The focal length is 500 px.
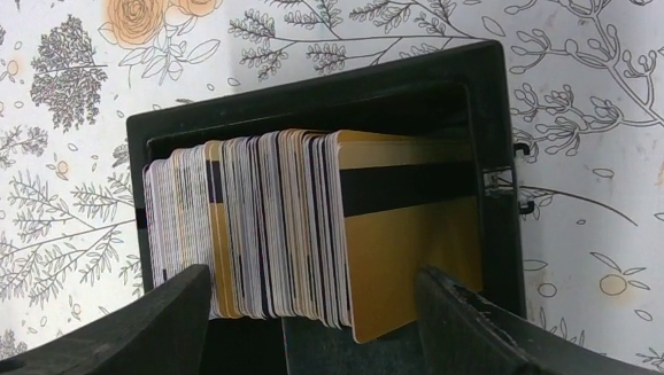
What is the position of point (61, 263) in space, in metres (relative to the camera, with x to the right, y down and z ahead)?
(-0.161, 0.045, 0.285)

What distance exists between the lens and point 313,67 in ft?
0.746

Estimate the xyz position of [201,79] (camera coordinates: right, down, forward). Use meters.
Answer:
(-0.065, -0.054, 0.249)

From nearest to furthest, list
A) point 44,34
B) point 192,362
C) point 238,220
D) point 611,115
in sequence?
point 192,362
point 238,220
point 611,115
point 44,34

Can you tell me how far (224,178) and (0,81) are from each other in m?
0.240

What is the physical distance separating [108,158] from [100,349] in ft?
0.701

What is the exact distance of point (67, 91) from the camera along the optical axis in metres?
0.281

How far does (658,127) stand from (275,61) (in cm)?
15.7

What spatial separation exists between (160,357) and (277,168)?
0.203 feet

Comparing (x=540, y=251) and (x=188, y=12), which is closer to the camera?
(x=540, y=251)

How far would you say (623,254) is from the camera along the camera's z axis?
0.185 metres

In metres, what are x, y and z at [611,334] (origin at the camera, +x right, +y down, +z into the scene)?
(0.105, 0.055, 0.186)

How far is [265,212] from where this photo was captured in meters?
0.142

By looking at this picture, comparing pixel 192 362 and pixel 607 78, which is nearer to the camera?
pixel 192 362

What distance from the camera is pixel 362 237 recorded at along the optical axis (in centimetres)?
13.7

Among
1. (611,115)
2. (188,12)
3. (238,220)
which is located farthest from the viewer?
(188,12)

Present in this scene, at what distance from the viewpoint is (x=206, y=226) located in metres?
0.147

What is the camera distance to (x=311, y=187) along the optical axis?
0.137 meters

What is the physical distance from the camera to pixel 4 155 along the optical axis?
30.1 cm

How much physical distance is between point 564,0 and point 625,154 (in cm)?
6.1

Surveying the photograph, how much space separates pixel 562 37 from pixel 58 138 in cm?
26.4

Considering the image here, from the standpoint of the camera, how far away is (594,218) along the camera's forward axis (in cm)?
18.8

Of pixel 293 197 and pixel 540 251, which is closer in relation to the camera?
pixel 293 197
